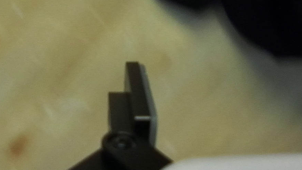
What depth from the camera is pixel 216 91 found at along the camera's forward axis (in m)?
0.321

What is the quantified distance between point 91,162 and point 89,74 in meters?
0.181

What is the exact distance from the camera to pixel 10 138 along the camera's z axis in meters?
0.276

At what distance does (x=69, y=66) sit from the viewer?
27.3 centimetres

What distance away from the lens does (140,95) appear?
121mm

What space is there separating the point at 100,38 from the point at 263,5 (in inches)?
4.90

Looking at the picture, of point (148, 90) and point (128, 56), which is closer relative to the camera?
point (148, 90)

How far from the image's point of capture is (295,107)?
0.353 metres

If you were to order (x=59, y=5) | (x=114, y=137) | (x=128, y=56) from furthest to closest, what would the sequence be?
(x=128, y=56)
(x=59, y=5)
(x=114, y=137)

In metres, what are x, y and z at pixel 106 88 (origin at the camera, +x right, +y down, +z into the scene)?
(-0.036, 0.003, 0.289)

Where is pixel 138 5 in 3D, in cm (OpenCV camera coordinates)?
(-1.0, -6.1, 27.5)

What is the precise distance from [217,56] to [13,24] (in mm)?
167

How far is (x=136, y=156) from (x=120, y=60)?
19.0 cm

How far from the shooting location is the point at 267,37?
0.960ft

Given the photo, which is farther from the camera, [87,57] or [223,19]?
[223,19]

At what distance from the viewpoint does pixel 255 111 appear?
0.341 m

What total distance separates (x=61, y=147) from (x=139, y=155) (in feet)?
0.679

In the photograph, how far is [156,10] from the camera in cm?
28.1

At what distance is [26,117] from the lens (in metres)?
0.275

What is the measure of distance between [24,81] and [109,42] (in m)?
0.072

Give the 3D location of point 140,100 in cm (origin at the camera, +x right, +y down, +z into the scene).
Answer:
(-0.4, 0.5, 11.8)

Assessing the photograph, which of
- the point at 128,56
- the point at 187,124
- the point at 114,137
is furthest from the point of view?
the point at 187,124

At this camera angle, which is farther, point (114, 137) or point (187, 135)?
point (187, 135)
